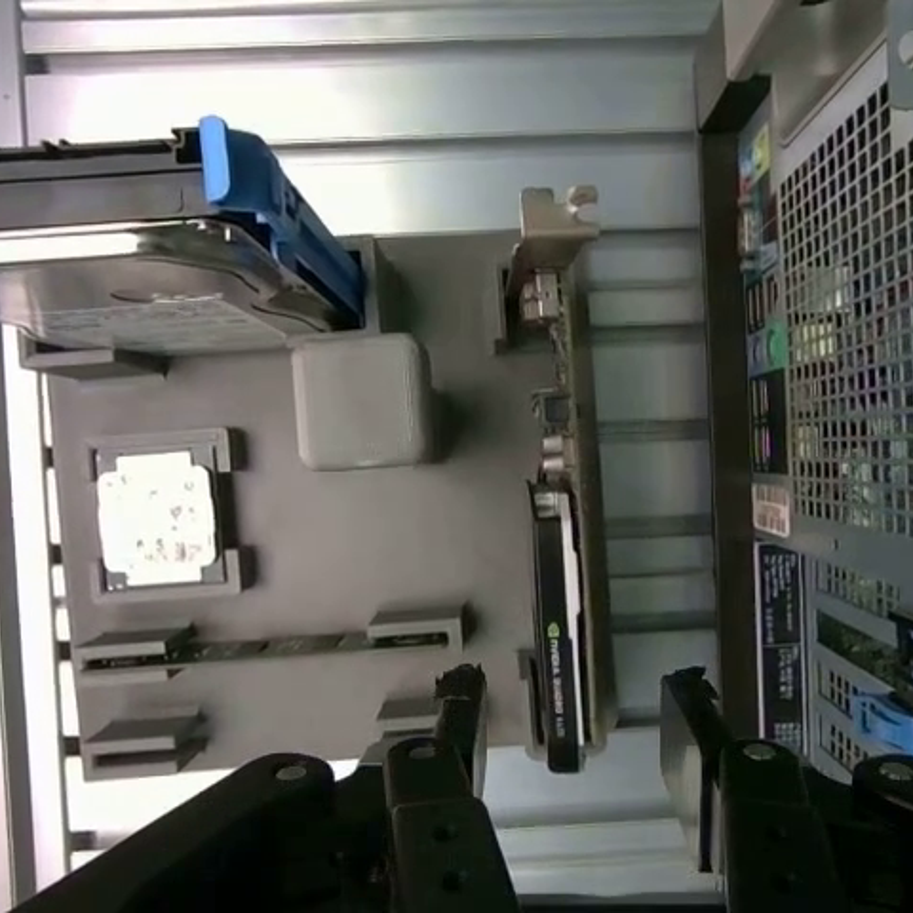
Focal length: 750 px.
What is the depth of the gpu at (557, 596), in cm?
23.5
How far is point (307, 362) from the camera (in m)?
0.16
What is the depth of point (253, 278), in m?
0.19
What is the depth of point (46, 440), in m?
0.30
